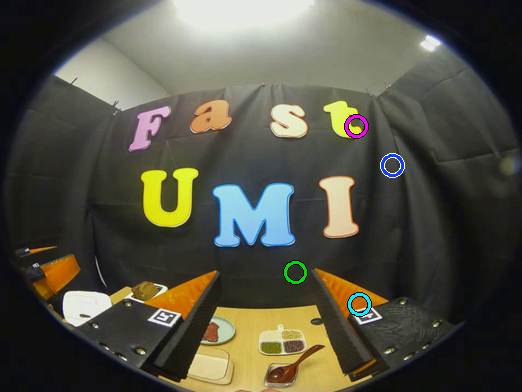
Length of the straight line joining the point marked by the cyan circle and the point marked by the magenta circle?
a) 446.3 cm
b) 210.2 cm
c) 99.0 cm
c) 99.0 cm
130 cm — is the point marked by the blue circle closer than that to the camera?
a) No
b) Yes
b) Yes
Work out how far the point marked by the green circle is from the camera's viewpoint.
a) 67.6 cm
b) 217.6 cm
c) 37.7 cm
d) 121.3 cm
a) 67.6 cm
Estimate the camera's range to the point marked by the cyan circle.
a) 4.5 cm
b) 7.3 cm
b) 7.3 cm
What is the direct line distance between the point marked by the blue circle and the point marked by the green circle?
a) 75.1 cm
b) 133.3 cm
a) 75.1 cm
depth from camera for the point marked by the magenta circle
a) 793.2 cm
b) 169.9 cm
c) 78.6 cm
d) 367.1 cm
c) 78.6 cm
